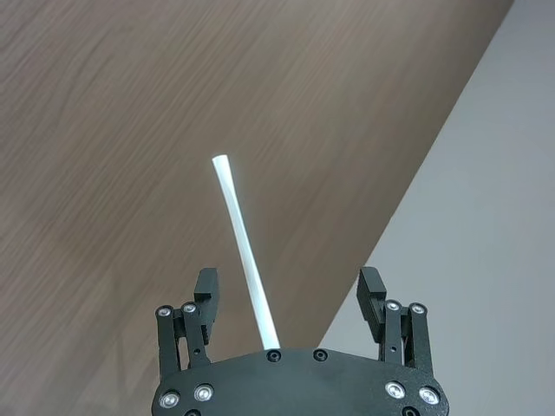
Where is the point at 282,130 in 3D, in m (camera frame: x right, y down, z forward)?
(0.007, -0.096, 0.414)

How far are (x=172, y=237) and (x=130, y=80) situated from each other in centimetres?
15.8

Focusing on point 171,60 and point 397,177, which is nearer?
point 171,60

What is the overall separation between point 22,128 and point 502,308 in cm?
66.8

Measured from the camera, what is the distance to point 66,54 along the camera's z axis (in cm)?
23.3

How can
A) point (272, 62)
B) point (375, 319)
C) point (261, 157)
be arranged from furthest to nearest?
point (261, 157), point (272, 62), point (375, 319)

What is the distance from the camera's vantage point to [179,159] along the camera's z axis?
328 millimetres

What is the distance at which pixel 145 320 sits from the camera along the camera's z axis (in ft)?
1.218

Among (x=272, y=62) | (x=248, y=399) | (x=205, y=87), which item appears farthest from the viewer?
(x=272, y=62)

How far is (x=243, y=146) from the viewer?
38.1 cm

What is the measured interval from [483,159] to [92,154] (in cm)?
66.2

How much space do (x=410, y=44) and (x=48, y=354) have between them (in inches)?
24.50

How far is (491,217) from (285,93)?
1.494 ft

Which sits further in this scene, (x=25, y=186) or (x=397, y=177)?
(x=397, y=177)

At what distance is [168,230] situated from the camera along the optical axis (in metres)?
0.351

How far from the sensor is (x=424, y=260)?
2.097 ft

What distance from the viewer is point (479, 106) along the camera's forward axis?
685 millimetres

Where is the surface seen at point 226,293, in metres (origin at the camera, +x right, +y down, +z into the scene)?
(-0.066, 0.111, 0.454)

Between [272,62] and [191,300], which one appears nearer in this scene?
[272,62]

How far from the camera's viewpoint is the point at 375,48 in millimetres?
480

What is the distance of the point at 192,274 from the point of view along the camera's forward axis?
1.305 feet

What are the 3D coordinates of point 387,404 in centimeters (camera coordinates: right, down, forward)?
(3.6, 6.3, 10.9)
